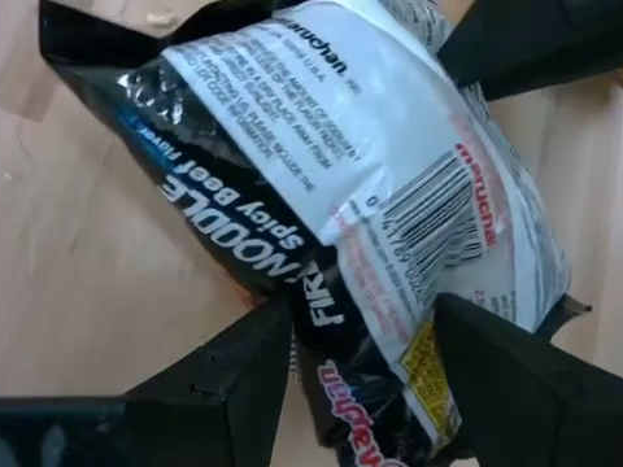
- From the viewpoint of this shot, is the surface at (579, 236) under 10 cm away?
= Nope
- Is the surface at (569, 365) nearer than 4 cm to the camera or not?
= Nope
- What's the depth to the surface at (204, 361) in centimetres? Number only.
= 7.0
- Which is closest to the camera between the surface at (579, 227) and the surface at (30, 51)?
= surface at (30, 51)
- how far the surface at (261, 57) from the surface at (95, 140)
In centimetres, please. Number only.
= 4.3
- How far is the surface at (569, 365) from the surface at (579, 227) in centimetres? Number only.
= 16.1
- How far is the surface at (579, 236) located from the surface at (204, 361) in centimetres? Number only.
= 19.6
